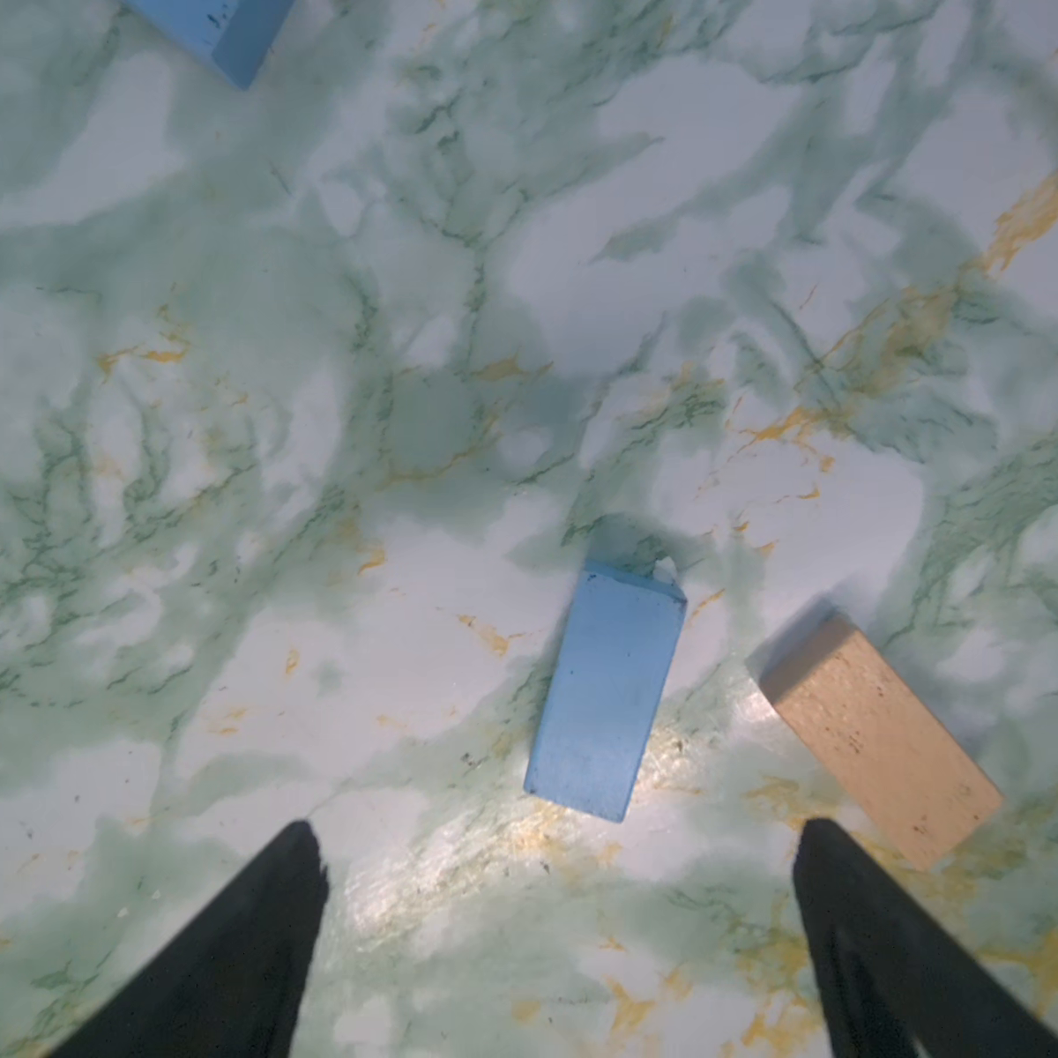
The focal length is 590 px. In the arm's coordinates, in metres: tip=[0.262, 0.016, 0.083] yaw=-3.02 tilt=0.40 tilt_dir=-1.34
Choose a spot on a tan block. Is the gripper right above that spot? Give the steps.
Tan block: pixel (838, 692)
Going straight down, the gripper lands at: (556, 707)
Gap right in the picture ≈ 0.072 m
Gap up in the picture ≈ 0.005 m
Picture right, in the arm's axes = (cos(yaw), sin(yaw)) = (cos(-3.02), sin(-3.02)) = (-0.993, -0.121)
Picture up, in the arm's axes = (-sin(yaw), cos(yaw)) = (0.121, -0.993)
Move = gap right × picture right + gap up × picture up = 0.072 × (-0.993, -0.121) + 0.005 × (0.121, -0.993) = (-0.071, -0.014) m
New position = tip + move = (0.262, 0.016) + (-0.071, -0.014) = (0.191, 0.002) m
Distance to move = √((-0.071)² + (-0.014)²) = 0.072 m
Lined up (within 0.02 m)? 0.072 ≥ 0.02, so no
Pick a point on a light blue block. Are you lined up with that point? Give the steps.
Light blue block: pixel (626, 611)
Going straight down, the gripper lands at: (556, 707)
Gap right in the picture ≈ 0.018 m
Gap up in the picture ≈ 0.024 m
Picture right, in the arm's axes = (cos(yaw), sin(yaw)) = (cos(-3.02), sin(-3.02)) = (-0.993, -0.121)
Picture up, in the arm's axes = (-sin(yaw), cos(yaw)) = (0.121, -0.993)
Move = gap right × picture right + gap up × picture up = 0.018 × (-0.993, -0.121) + 0.024 × (0.121, -0.993) = (-0.015, -0.026) m
New position = tip + move = (0.262, 0.016) + (-0.015, -0.026) = (0.247, -0.010) m
Distance to move = √((-0.015)² + (-0.026)²) = 0.030 m
Lined up (within 0.02 m)? 0.030 ≥ 0.02, so no
